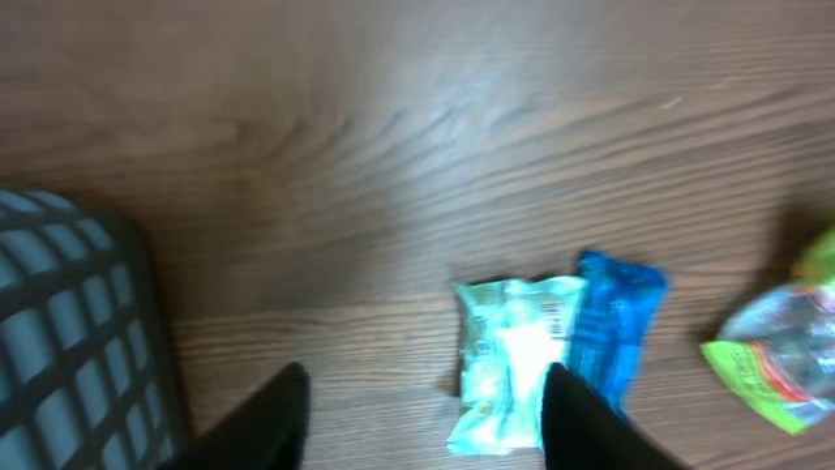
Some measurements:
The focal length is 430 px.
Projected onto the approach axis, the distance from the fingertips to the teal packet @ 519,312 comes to 14.7 cm.
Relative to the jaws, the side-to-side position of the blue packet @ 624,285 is 13.6 cm right.
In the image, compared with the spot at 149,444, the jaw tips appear higher.
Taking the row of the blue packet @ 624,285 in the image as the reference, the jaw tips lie below it.
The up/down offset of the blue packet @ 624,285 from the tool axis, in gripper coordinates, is 7.9 cm down.
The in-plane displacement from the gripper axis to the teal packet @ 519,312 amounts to 6.4 cm right and 8.7 cm down.
